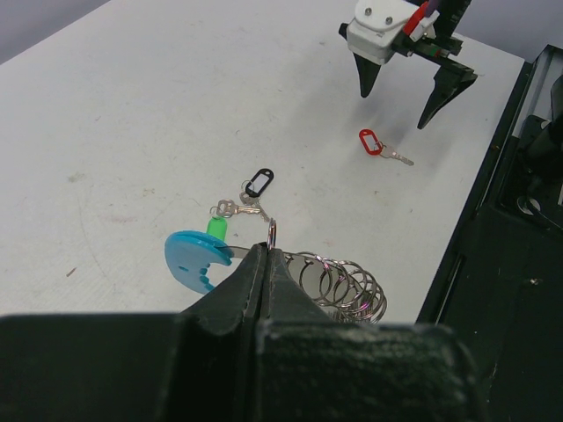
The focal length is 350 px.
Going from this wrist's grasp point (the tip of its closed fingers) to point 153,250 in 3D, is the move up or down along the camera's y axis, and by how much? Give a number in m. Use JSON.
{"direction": "down", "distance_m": 0.023}

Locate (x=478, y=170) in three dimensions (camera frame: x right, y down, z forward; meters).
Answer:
(0.281, -0.063, 0.484)

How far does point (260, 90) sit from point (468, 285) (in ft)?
1.295

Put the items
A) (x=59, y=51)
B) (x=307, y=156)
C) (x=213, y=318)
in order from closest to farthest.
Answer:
(x=213, y=318) < (x=307, y=156) < (x=59, y=51)

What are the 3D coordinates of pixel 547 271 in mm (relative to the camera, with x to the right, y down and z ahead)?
(321, 67, 409)

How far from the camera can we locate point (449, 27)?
333 mm

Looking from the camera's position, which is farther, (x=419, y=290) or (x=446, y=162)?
(x=446, y=162)

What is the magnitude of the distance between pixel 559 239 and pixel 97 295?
556 mm

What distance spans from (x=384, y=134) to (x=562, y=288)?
289 millimetres

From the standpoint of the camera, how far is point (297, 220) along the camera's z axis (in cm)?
42.7

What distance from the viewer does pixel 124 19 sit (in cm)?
60.8

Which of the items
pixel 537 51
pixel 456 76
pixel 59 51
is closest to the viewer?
pixel 456 76

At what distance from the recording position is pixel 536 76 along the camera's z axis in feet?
1.955

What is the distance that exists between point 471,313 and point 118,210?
427mm

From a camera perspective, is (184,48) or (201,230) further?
(184,48)

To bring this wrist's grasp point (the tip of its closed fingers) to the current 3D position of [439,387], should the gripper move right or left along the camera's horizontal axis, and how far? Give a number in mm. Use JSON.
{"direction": "right", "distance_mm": 19}

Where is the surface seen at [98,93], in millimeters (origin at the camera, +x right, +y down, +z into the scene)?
(-272, -182, 515)

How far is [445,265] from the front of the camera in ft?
1.348

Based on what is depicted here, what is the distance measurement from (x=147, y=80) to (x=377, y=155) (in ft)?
1.212

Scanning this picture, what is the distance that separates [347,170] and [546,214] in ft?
0.856

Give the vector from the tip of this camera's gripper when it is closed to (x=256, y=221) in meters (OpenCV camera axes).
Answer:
(-0.023, -0.010, 0.274)

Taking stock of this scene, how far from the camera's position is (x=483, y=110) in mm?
544

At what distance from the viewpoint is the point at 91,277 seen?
1.239ft

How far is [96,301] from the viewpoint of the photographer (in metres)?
0.366

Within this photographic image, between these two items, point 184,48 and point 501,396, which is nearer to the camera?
point 501,396

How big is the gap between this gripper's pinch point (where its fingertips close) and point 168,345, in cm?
11.7

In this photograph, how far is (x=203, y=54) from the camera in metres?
0.572
